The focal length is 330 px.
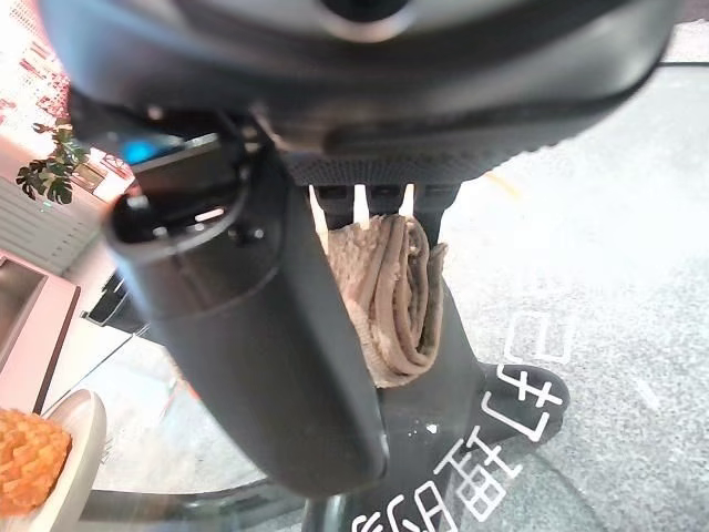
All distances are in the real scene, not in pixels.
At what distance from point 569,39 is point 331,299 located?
59 millimetres

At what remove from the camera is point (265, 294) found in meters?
0.059

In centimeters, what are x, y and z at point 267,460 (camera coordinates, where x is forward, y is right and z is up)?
(8.1, -2.1, -4.5)

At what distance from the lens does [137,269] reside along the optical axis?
5.3cm

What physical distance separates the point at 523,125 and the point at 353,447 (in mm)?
80

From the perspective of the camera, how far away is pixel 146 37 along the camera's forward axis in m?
0.040

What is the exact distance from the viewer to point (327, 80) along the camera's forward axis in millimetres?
46

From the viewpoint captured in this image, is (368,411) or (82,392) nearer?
(368,411)

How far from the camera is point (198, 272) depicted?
5.4cm

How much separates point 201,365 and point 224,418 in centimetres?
1.7

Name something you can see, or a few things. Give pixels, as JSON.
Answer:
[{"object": "cloth", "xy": [388, 293]}]

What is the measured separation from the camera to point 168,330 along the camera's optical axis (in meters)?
0.059

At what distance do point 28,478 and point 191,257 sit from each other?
37.9cm

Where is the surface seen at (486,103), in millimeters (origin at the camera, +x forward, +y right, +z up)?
(50, 20, 25)

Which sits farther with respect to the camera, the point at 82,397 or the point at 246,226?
the point at 82,397

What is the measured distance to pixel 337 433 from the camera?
82 millimetres

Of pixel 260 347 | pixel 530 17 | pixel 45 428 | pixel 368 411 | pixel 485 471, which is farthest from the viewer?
pixel 45 428

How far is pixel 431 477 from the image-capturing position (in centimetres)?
21.9
